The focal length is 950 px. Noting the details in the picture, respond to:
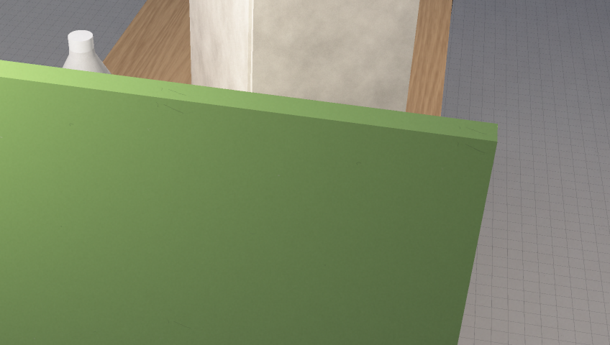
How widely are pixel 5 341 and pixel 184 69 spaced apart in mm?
1050

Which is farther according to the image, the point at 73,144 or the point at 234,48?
the point at 234,48

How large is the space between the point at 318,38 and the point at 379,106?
127 millimetres

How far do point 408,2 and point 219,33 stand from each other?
0.844 ft

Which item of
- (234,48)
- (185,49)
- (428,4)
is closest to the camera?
(234,48)

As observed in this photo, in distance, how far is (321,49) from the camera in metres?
1.048

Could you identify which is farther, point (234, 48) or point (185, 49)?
point (185, 49)

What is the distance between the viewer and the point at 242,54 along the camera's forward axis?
106.0 cm

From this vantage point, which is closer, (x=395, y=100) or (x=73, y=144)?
(x=73, y=144)

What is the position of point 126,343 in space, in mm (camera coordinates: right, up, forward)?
(-134, -128, 711)

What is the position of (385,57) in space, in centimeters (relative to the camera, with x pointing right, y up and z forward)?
(9.2, 13.0, 107.9)

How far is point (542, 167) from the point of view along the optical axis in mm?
2624

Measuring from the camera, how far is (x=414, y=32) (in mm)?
1070

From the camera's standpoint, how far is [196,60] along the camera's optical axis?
1.378 metres

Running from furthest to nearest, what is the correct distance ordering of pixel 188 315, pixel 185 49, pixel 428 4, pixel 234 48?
pixel 428 4 → pixel 185 49 → pixel 234 48 → pixel 188 315

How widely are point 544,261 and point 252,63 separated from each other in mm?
1450

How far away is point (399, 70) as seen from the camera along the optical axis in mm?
1094

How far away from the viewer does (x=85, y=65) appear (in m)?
1.166

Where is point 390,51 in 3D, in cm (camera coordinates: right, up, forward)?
(9.6, 13.7, 107.5)

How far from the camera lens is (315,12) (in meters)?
1.019

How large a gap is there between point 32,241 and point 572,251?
6.137ft

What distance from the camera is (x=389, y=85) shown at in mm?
1102

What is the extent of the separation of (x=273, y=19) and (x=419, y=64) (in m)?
0.821
